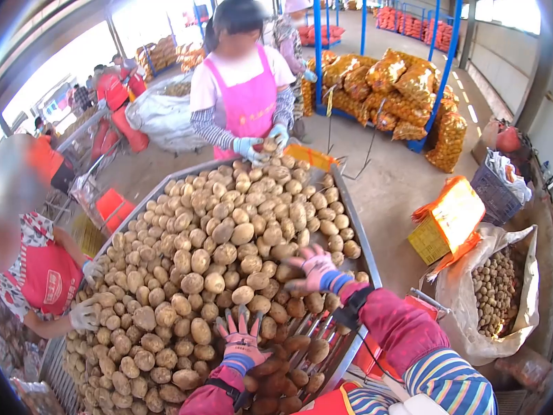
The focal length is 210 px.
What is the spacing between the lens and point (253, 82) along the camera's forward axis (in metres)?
0.711

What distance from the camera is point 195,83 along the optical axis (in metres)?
0.654

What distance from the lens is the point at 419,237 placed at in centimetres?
124.8

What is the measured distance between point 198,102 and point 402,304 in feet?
2.904

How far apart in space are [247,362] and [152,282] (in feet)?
1.326

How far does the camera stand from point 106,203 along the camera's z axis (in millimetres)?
1054

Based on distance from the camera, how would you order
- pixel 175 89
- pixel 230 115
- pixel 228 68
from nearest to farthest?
1. pixel 228 68
2. pixel 230 115
3. pixel 175 89

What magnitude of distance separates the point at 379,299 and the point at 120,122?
9.720 feet

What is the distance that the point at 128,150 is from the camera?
8.710 ft

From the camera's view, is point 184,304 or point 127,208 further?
point 127,208

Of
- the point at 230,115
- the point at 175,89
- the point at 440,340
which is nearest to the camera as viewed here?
the point at 440,340

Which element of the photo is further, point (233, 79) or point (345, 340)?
point (233, 79)

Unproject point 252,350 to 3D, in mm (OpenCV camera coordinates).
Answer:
(-58, 331, 412)

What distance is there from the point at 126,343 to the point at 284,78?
1072 mm

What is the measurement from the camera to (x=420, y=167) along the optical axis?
1768 mm

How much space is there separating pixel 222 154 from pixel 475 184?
196.6cm

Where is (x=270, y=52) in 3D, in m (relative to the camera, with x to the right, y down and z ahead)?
(-0.031, -0.627, 0.689)

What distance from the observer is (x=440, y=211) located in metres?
0.930

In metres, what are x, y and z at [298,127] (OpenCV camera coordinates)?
(0.214, -0.800, 2.001)

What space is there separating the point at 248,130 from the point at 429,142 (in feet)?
6.906

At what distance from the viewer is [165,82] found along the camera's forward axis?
209.0 cm

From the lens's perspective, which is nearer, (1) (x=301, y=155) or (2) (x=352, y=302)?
(2) (x=352, y=302)

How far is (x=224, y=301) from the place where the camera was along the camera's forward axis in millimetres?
517
